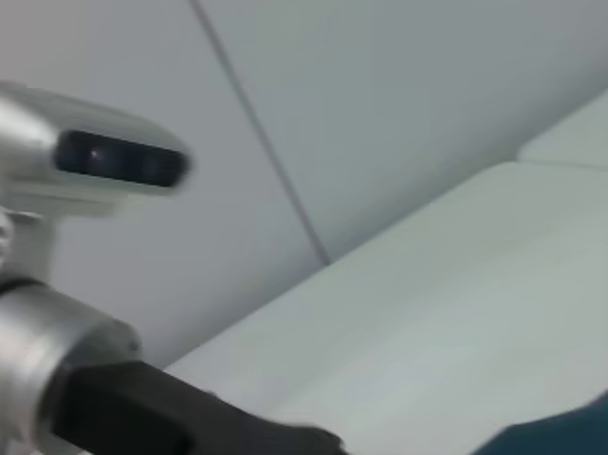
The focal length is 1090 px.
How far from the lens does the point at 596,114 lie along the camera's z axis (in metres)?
0.890

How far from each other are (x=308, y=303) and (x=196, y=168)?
0.149 meters

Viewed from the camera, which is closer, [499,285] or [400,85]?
[499,285]

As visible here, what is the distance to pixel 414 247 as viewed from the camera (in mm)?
819

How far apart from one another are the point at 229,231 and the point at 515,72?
0.287m

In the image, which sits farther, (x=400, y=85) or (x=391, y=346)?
(x=400, y=85)

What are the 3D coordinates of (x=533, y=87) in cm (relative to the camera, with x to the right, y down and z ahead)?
(20.4, -12.5, 95.5)

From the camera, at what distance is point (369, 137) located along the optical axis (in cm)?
92.1

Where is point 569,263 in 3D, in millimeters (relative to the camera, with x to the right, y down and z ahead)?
(162, 22, 656)

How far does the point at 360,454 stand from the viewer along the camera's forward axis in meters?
0.578

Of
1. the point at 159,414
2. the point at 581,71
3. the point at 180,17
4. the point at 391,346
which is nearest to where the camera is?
the point at 159,414

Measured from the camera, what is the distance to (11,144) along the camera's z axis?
0.439m

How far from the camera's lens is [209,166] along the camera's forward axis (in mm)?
886

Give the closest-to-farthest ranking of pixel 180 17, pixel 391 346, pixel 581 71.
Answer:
pixel 391 346 → pixel 180 17 → pixel 581 71

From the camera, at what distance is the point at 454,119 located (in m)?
0.939

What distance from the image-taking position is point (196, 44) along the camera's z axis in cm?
86.1

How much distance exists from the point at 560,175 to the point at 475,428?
315mm

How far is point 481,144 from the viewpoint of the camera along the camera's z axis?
3.121ft

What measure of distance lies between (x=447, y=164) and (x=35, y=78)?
0.350 metres

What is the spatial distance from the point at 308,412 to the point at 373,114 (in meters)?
0.340

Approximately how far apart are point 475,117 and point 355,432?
418 mm

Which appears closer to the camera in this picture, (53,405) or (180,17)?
(53,405)

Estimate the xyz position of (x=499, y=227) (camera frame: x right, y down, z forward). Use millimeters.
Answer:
(139, 0, 772)
